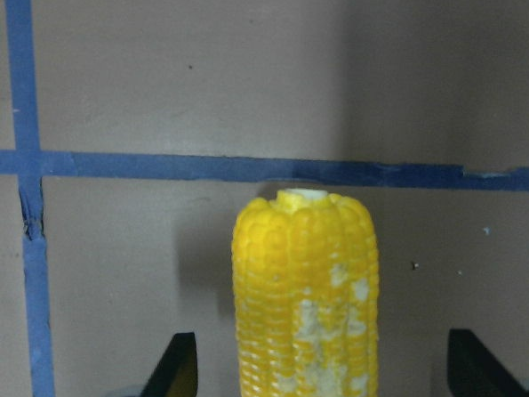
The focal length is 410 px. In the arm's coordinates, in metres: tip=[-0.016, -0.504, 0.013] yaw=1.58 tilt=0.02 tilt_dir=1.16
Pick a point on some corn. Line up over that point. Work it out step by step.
Corn: at (305, 245)
Where the gripper would land: (319, 340)
Gap right in the picture: about -0.006 m
Gap up in the picture: about 0.045 m
Picture right, in the arm's axes = (cos(yaw), sin(yaw)) = (cos(1.58), sin(1.58)) = (-0.009, 1.000)
Picture up, in the arm's axes = (-sin(yaw), cos(yaw)) = (-1.000, -0.009)
Move = gap right * picture right + gap up * picture up = -0.006 * (-0.009, 1.000) + 0.045 * (-1.000, -0.009) = (-0.045, -0.006) m
New position = tip + move = (-0.016, -0.504) + (-0.045, -0.006) = (-0.061, -0.510) m
Distance to move = sqrt((-0.045)^2 + (-0.006)^2) = 0.045 m
Lined up before the move (within 0.02 m)? 0.045 >= 0.02, so no
